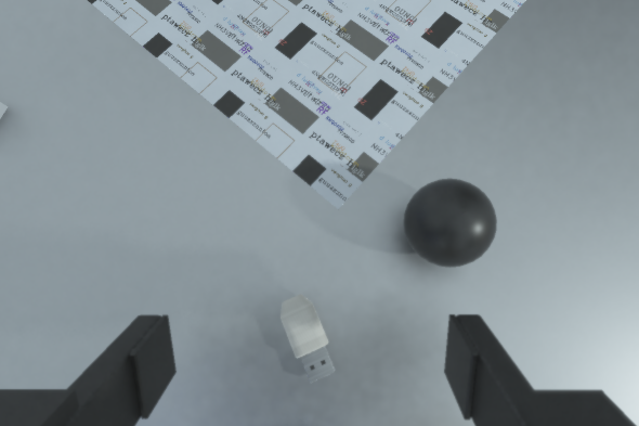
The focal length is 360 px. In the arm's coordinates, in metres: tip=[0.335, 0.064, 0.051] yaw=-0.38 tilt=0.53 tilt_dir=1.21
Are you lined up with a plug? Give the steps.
Plug: at (307, 336)
Spot straight below the gripper: (315, 336)
Error right in the picture ~ -0.003 m
Error up in the picture ~ 0.000 m
Picture right, in the arm's axes = (cos(yaw), sin(yaw)) = (cos(-0.38), sin(-0.38)) = (0.929, -0.371)
Picture up, in the arm's axes = (-sin(yaw), cos(yaw)) = (0.371, 0.929)
Move = error right * picture right + error up * picture up = -0.003 * (0.929, -0.371) + 0.000 * (0.371, 0.929) = (-0.003, 0.001) m
New position = tip + move = (0.335, 0.064) + (-0.003, 0.001) = (0.332, 0.065) m
Distance to move = sqrt((-0.003)**2 + 0.001**2) = 0.003 m
Lined up (within 0.02 m)? 0.003 < 0.02, so yes
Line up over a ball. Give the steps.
Ball: at (450, 222)
Spot straight below the gripper: (315, 336)
Error right in the picture ~ 0.055 m
Error up in the picture ~ 0.045 m
Picture right, in the arm's axes = (cos(yaw), sin(yaw)) = (cos(-0.38), sin(-0.38)) = (0.929, -0.371)
Picture up, in the arm's axes = (-sin(yaw), cos(yaw)) = (0.371, 0.929)
Move = error right * picture right + error up * picture up = 0.055 * (0.929, -0.371) + 0.045 * (0.371, 0.929) = (0.068, 0.021) m
New position = tip + move = (0.335, 0.064) + (0.068, 0.021) = (0.403, 0.085) m
Distance to move = sqrt(0.068**2 + 0.021**2) = 0.071 m
Lined up already (within 0.02 m)? 0.071 >= 0.02, so no
